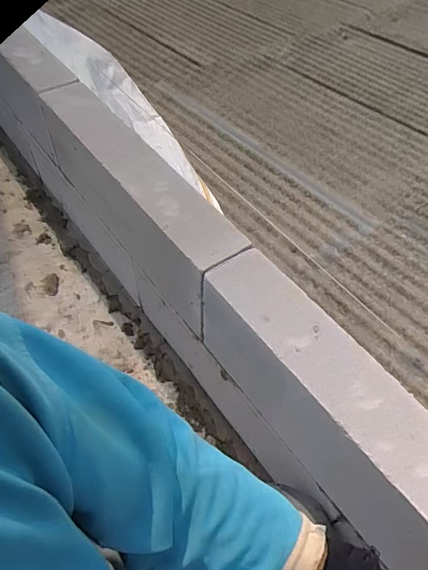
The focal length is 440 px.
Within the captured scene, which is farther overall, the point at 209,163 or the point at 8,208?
the point at 209,163

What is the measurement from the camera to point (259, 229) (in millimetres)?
1835

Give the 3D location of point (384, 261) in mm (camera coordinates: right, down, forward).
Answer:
(666, -93, 1712)

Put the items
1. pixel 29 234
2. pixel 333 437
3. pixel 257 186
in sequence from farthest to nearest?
pixel 257 186 → pixel 29 234 → pixel 333 437

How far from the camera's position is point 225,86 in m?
2.64

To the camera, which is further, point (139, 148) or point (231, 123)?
point (231, 123)

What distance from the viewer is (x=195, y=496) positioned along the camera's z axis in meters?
0.38

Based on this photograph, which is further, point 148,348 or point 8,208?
point 8,208

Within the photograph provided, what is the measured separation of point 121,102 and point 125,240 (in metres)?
1.71

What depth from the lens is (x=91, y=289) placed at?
3.683 ft

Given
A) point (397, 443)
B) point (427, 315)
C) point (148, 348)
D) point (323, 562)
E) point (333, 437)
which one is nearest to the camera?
point (323, 562)

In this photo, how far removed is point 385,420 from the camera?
0.51 metres

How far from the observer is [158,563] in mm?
381

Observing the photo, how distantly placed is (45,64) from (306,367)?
0.84 m

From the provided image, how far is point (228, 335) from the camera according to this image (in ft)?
2.21

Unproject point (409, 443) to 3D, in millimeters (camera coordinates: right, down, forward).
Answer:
(220, 178, 491)

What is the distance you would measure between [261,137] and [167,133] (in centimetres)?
55.7

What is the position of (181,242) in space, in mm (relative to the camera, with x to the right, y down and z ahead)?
(-50, -66, 669)

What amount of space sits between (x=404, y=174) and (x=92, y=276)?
1.66 metres

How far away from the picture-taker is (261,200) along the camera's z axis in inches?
77.25

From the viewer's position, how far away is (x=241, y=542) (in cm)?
36.6

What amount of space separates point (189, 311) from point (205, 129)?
1.74 m

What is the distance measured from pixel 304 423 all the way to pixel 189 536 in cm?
34.3
